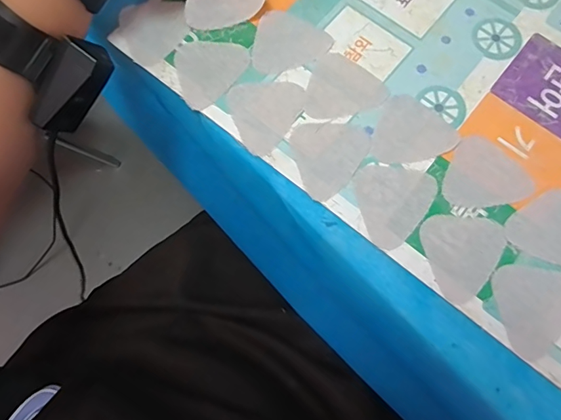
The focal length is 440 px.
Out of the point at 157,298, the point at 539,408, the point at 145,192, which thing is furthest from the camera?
the point at 145,192

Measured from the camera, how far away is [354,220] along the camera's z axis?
317 millimetres

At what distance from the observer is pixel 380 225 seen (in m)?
0.315

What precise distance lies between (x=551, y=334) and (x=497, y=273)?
52 mm

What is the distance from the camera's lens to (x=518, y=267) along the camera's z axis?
12.08 inches

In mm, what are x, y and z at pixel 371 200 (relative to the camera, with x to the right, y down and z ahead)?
(66, -7, 321)

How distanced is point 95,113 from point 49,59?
2.754 ft

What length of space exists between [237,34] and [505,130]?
226mm

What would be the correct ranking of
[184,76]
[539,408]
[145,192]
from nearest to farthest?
[539,408] → [184,76] → [145,192]

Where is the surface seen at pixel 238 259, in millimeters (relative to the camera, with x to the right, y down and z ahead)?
(-44, 52, 460)

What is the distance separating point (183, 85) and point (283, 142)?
3.63 inches

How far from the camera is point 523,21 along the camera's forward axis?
0.367 metres

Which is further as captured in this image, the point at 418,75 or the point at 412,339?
the point at 418,75

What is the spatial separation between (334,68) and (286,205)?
12.1cm

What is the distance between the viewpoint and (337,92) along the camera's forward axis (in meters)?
0.350

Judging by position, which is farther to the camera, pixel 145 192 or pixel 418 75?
pixel 145 192

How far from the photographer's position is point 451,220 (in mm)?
318

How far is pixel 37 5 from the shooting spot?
305 millimetres

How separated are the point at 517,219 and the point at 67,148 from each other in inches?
41.20

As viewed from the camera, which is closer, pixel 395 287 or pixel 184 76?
pixel 395 287

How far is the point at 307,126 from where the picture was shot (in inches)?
13.34

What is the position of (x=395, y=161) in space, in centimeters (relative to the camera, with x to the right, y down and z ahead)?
(8.6, -3.6, 33.0)

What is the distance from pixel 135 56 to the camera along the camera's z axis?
358 millimetres
